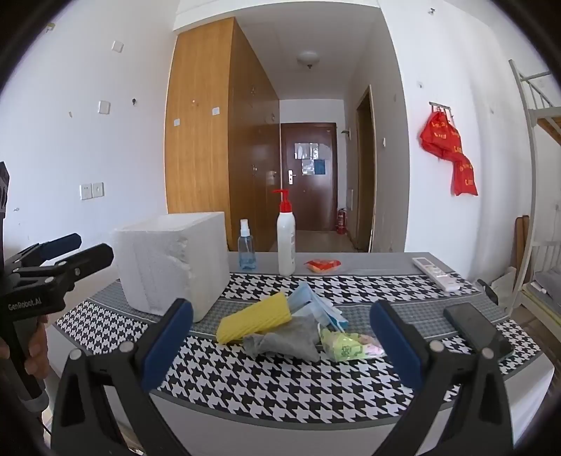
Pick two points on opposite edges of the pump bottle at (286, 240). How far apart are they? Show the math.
Physical span ≈ 20.3 cm
Edges: (283, 188), (289, 276)
Apparent span = √((289 − 283)² + (276 − 188)²) = 88 px
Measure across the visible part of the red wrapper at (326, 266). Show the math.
Physical span ≈ 7.8 cm
Edges: (307, 266), (339, 266)
Apparent span = 339 − 307 = 32 px
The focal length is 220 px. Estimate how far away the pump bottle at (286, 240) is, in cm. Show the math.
Distance = focal length × physical span / apparent span = 220 × 20.3 / 88 = 50.8 cm
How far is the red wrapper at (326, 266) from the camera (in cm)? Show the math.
Distance = focal length × physical span / apparent span = 220 × 7.8 / 32 = 53.6 cm
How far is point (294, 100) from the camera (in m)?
3.467
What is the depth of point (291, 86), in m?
2.899
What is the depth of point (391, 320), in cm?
8.2
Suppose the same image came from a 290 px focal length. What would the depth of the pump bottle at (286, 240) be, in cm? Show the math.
Distance = focal length × physical span / apparent span = 290 × 20.3 / 88 = 66.9 cm
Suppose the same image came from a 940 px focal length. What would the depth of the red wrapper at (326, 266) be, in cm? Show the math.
Distance = focal length × physical span / apparent span = 940 × 7.8 / 32 = 229.1 cm
